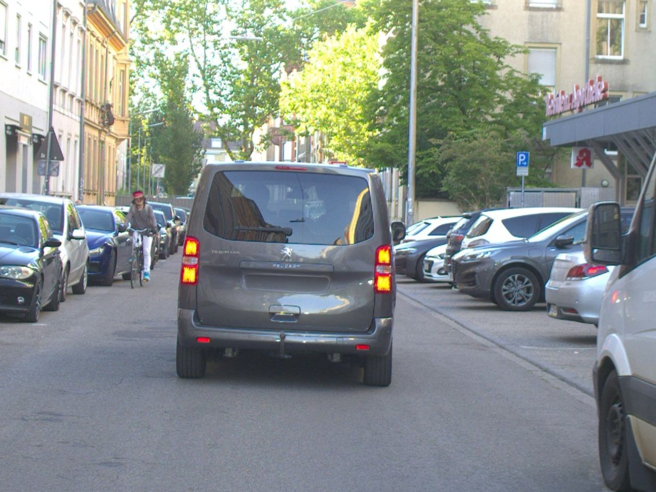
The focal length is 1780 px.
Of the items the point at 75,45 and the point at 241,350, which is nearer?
the point at 241,350

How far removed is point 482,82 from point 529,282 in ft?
112

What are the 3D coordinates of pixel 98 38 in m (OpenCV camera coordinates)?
(-8.26, -7.42, 63.85)

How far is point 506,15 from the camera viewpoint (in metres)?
67.3

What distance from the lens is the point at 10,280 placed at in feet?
70.5

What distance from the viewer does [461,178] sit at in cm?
5092

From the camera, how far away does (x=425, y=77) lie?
198 ft

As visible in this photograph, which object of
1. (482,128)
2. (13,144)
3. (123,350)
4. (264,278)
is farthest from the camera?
(482,128)

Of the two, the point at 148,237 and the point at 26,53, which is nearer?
the point at 148,237

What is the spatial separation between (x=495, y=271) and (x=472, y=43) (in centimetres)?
3404

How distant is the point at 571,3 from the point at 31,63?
90.6ft

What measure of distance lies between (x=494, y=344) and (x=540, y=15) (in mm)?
47585

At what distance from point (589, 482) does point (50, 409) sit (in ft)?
14.1

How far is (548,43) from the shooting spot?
222ft

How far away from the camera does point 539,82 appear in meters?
62.9

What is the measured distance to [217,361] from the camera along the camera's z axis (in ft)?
48.9

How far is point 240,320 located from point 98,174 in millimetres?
50752

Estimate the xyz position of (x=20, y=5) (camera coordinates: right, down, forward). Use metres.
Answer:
(-7.73, -5.99, 44.50)

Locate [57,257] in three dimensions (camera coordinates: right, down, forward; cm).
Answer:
(-341, 14, 2237)

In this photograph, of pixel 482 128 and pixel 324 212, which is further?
pixel 482 128

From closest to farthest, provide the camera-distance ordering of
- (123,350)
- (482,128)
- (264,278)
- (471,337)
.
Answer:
(264,278) < (123,350) < (471,337) < (482,128)

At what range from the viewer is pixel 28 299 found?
21571mm

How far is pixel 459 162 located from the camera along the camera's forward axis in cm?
5929
